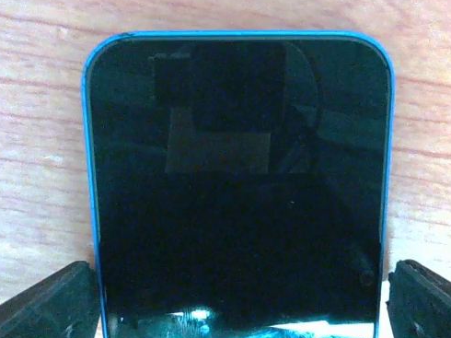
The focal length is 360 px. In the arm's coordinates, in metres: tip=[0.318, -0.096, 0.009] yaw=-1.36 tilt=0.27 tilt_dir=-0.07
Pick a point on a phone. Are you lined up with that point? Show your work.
Phone: at (237, 145)
Going straight down, the gripper lands at: (243, 283)
Error right in the image ≈ -0.002 m
Error up in the image ≈ 0.037 m
Image right, in the arm's axes = (cos(yaw), sin(yaw)) = (cos(-1.36), sin(-1.36)) = (0.209, -0.978)
Image up, in the arm's axes = (-sin(yaw), cos(yaw)) = (0.978, 0.209)
Move = error right · image right + error up · image up = -0.002 · (0.209, -0.978) + 0.037 · (0.978, 0.209) = (0.036, 0.010) m
Target = tip + move = (0.318, -0.096) + (0.036, 0.010) = (0.354, -0.086) m
Distance to move = √(0.036² + 0.010²) = 0.037 m
Lined up (within 0.02 m)? 0.037 ≥ 0.02, so no
